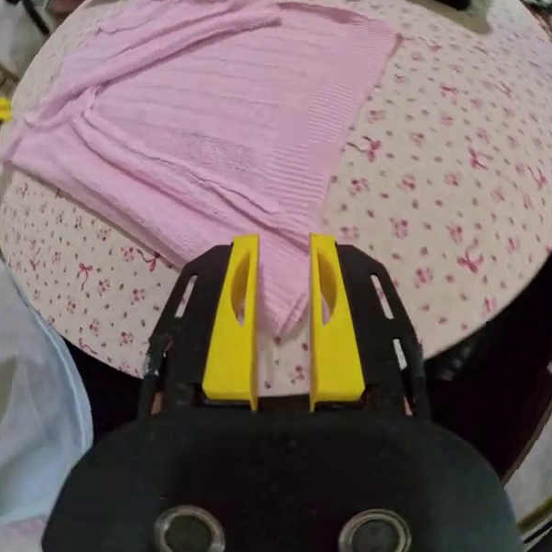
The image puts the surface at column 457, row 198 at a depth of 212 millimeters.
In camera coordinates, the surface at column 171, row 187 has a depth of 240 millimeters.
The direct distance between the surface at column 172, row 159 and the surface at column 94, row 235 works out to 134 millimeters.
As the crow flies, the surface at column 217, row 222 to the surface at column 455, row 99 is 311 millimeters.
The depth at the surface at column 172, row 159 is 249 millimeters.
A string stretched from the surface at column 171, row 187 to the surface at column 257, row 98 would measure 139 millimeters.
